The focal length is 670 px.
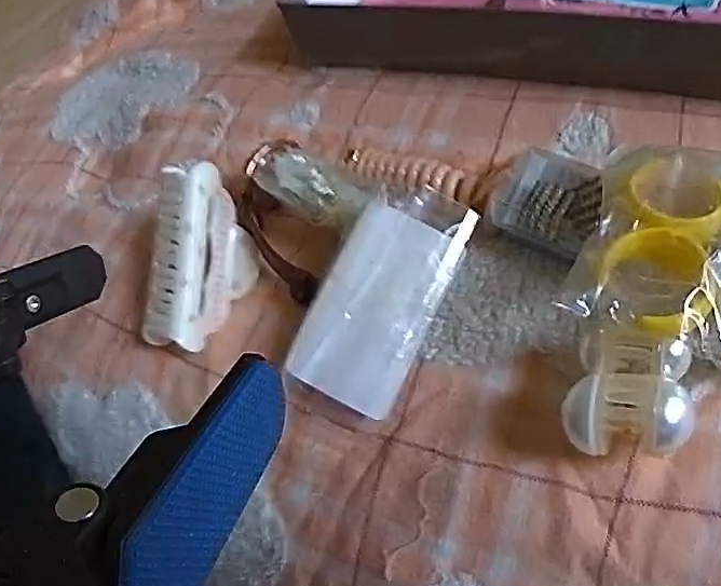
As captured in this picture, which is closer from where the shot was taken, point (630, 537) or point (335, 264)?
point (630, 537)

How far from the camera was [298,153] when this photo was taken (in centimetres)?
26.5

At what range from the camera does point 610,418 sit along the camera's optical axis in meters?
0.170

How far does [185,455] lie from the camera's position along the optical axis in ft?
0.312

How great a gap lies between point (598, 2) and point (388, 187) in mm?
162

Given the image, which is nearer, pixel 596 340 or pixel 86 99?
pixel 596 340

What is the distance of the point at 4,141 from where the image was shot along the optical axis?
46.5 cm

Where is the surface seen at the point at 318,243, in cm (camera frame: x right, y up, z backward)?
(-1.7, 1.9, -26.7)

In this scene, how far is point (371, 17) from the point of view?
30.2 cm

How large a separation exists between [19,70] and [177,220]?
434mm

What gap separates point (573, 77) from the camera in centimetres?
26.7

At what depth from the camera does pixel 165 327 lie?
26.3 centimetres

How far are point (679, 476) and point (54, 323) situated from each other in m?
0.300

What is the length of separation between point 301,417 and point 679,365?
0.132 metres

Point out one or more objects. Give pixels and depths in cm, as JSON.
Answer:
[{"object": "pearl-and-gold clip", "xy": [629, 406], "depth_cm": 16.8}, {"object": "shallow dark box", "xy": [592, 66], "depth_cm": 25.7}, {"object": "brown strap", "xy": [273, 244], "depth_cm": 27.9}, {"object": "flat white sachet", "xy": [381, 303], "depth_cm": 22.9}, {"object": "white hair clip", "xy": [192, 260], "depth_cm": 26.2}]

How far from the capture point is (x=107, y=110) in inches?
16.75

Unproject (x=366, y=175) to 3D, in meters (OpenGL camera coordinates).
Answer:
(0.002, 0.049, -0.275)

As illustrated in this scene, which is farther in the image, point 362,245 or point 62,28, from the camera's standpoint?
point 62,28
